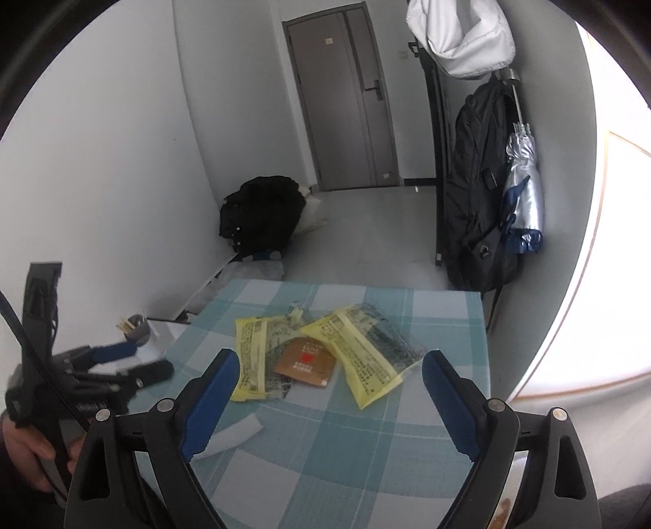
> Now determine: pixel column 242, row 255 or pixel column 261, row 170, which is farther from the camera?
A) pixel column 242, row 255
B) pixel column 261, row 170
B
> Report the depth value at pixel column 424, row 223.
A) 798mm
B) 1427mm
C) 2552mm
B
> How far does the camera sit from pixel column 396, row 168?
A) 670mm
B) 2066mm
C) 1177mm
B
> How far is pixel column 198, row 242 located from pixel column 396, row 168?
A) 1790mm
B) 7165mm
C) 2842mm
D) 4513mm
A
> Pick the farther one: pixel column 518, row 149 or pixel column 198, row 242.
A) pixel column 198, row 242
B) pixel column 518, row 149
A
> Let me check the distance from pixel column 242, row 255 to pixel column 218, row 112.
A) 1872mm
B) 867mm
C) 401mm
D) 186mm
B
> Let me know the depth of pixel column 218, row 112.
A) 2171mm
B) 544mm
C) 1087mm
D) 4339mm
C
